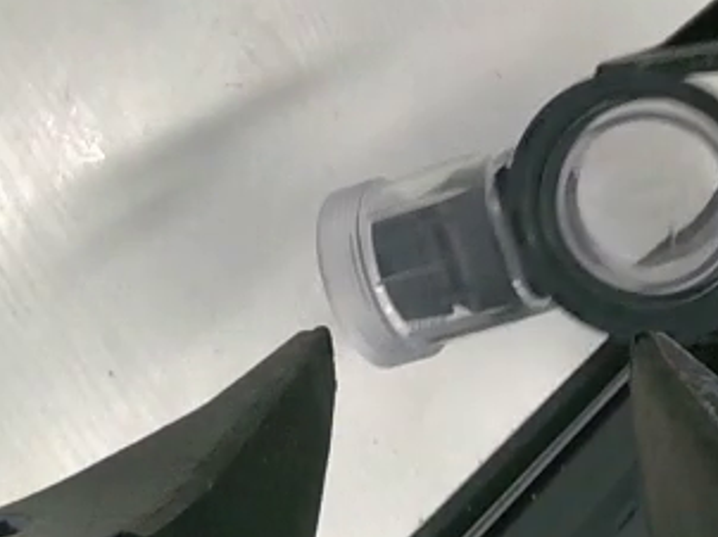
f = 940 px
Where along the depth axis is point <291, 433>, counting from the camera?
119 mm
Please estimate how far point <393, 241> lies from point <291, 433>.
147 mm
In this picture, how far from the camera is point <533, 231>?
235 mm
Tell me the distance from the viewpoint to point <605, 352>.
537 mm
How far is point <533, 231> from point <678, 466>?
135 mm
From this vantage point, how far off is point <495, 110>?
480 mm
